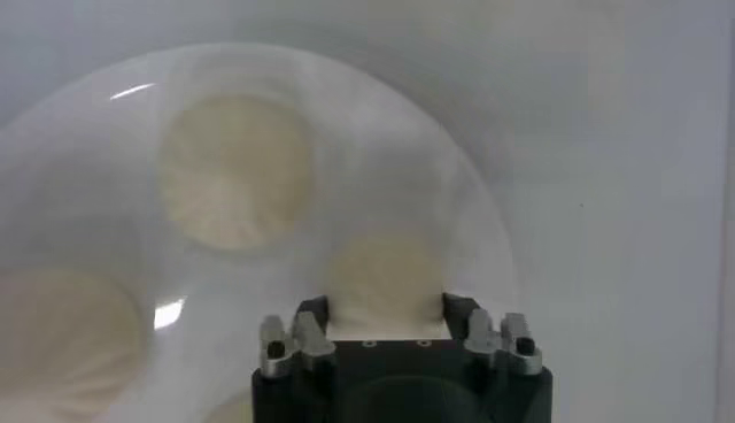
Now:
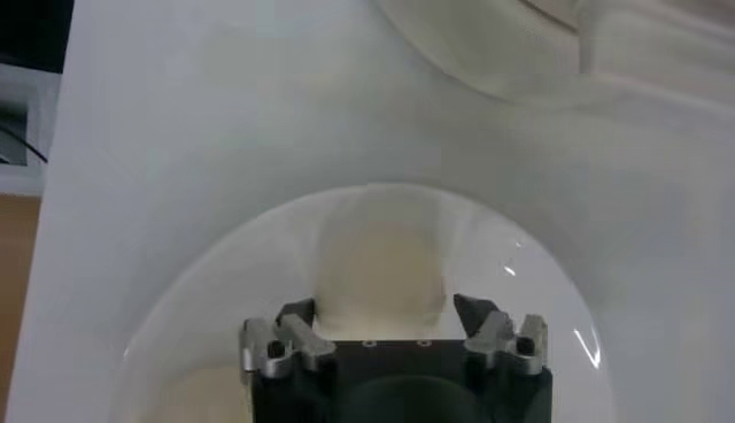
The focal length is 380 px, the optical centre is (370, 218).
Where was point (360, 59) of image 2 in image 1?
out of view
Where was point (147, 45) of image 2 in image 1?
out of view
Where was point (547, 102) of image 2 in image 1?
out of view
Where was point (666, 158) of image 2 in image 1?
[560, 20]
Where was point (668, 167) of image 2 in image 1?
[563, 29]
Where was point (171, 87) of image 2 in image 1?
out of view
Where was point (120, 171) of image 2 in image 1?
out of view
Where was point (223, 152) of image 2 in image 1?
[29, 23]
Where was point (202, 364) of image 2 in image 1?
[28, 266]
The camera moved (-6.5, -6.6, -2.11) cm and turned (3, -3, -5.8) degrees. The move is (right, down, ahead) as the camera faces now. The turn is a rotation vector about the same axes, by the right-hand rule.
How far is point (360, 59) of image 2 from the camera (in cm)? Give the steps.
In image 1: out of view, so can't triangulate
Depth by eye ≈ 24.3 cm
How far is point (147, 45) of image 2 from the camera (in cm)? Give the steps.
In image 1: out of view, so can't triangulate
Depth by eye ≈ 22.0 cm
